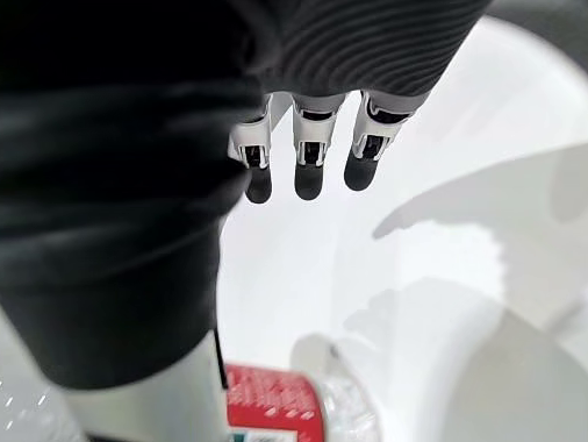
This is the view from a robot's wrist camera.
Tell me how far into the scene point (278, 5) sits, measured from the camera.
2 inches
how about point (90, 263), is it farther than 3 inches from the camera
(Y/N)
N
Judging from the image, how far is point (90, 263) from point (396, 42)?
3 inches
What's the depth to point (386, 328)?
8 inches
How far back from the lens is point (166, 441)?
3 inches
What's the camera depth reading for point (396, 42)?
3 inches
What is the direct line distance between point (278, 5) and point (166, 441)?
3 inches
